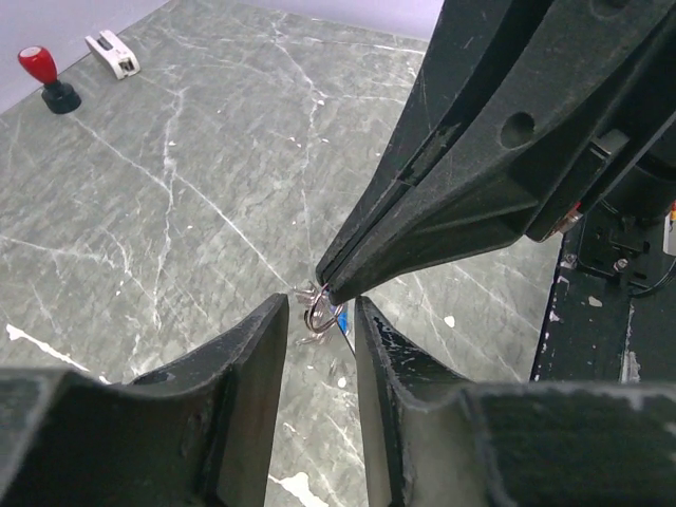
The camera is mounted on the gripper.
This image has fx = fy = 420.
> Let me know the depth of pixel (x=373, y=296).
14.7 in.
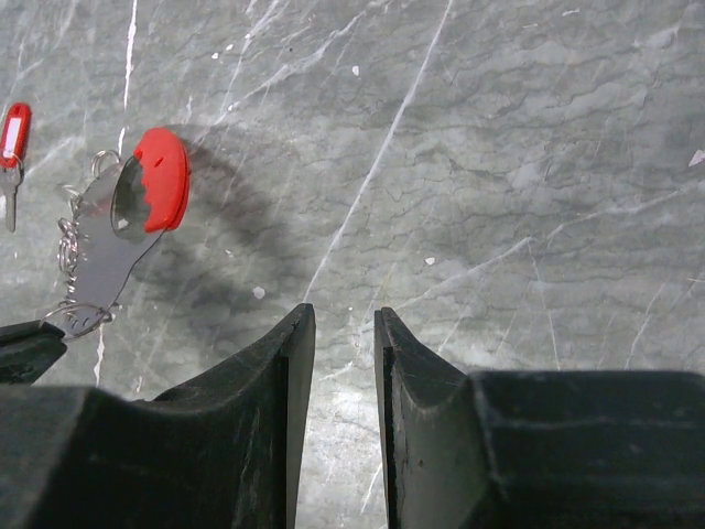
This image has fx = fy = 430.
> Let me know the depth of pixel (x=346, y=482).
8.7 in.
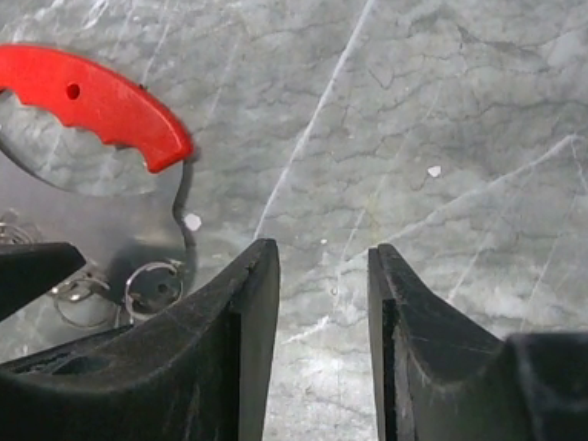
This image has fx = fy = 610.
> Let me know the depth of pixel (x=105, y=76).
9.8 in.
